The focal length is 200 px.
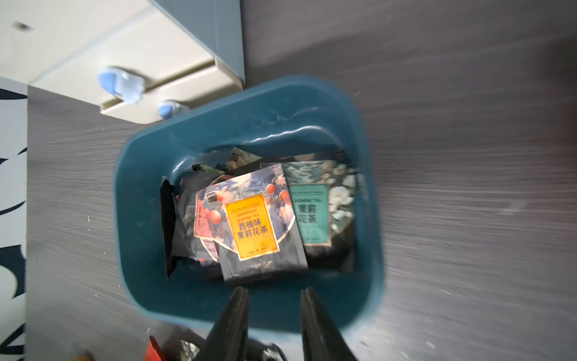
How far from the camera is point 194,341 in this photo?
255mm

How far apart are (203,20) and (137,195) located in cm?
17.7

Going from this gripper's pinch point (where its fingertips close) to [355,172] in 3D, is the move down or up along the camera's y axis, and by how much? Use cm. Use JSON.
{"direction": "up", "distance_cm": 5.7}

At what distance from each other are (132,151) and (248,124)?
0.405 ft

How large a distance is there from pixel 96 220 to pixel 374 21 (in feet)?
1.533

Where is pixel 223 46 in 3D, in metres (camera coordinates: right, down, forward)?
(-0.051, -0.114, 0.182)

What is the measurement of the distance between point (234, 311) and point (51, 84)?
25.3 cm

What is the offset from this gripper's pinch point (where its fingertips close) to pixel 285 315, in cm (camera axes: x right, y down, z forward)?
(0.3, 4.5, 5.9)

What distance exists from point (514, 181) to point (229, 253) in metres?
0.218

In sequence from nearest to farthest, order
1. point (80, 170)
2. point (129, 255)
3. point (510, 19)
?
point (510, 19), point (129, 255), point (80, 170)

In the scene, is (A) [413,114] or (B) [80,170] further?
(B) [80,170]

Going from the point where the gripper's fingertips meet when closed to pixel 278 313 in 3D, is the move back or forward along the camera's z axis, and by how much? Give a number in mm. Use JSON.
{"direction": "forward", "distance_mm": 63}

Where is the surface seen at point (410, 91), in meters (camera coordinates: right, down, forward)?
(0.105, -0.068, 0.162)

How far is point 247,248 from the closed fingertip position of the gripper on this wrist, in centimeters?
8.4

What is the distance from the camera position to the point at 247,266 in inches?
6.93

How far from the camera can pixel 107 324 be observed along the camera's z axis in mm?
329

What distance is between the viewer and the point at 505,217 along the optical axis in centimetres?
14.0

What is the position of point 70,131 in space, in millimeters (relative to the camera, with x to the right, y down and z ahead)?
(-392, -88, 376)

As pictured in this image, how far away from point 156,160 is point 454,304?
29.9 cm

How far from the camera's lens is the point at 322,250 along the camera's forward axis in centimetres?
16.5

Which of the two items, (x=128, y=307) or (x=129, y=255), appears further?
(x=128, y=307)

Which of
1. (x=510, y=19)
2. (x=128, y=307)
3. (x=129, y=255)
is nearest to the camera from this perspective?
(x=510, y=19)

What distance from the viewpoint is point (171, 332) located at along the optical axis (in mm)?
271

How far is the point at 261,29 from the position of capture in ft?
0.706

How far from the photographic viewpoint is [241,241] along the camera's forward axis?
0.175m

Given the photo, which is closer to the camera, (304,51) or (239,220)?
(239,220)

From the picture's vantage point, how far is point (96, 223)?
342 mm
